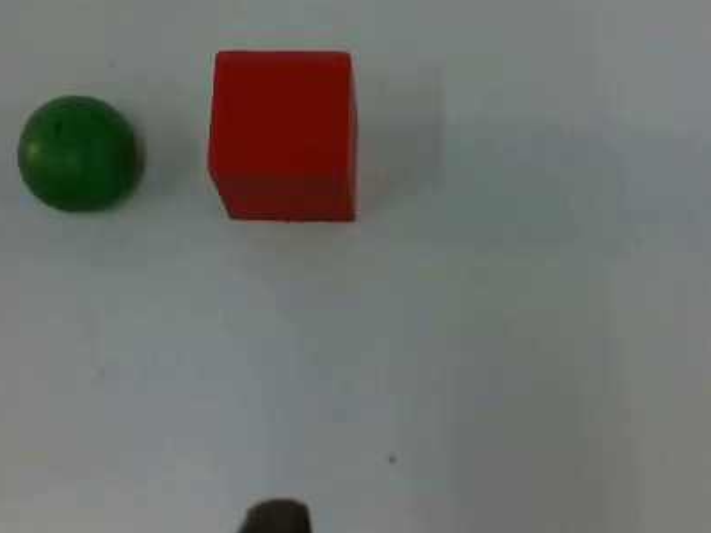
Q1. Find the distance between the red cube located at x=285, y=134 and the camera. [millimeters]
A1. about 369 mm

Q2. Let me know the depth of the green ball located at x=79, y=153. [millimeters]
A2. about 389 mm

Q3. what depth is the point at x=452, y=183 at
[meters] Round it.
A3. about 0.42 m

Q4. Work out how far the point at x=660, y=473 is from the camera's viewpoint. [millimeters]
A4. about 374 mm

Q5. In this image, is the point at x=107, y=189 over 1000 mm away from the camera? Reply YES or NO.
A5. NO

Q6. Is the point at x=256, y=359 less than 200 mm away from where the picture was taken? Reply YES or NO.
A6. NO

